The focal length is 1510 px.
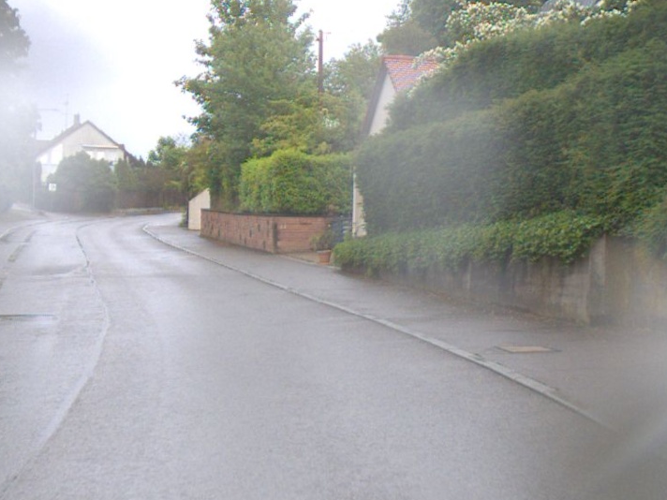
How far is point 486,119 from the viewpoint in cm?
2642

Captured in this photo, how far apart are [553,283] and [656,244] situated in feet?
10.3

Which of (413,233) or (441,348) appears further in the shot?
(413,233)

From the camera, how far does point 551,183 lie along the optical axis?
23967 millimetres

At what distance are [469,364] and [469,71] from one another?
18.2m

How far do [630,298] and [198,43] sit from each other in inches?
2202

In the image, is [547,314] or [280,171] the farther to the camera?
[280,171]

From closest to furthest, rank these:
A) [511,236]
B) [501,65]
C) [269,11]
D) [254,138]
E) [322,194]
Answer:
1. [511,236]
2. [501,65]
3. [322,194]
4. [254,138]
5. [269,11]

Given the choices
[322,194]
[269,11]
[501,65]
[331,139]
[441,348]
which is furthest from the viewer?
[269,11]

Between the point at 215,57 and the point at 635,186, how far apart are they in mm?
48616

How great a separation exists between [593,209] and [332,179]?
30.5 metres

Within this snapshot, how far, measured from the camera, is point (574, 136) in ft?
72.7

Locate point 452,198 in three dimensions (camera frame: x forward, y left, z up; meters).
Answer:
(30.07, -2.36, 0.98)

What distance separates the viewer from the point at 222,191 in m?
75.0

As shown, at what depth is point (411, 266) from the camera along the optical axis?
104 ft

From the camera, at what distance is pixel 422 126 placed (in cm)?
3215

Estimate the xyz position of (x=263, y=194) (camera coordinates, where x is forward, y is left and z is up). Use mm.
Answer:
(56439, 2590, 1975)

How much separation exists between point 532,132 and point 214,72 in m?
40.4

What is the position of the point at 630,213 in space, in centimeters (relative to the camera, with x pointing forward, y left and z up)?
(2037, -402, 47)

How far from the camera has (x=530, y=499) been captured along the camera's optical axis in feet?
26.1

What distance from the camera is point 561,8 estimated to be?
106 ft

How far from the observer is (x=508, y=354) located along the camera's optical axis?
15.4 metres

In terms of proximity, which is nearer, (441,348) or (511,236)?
(441,348)
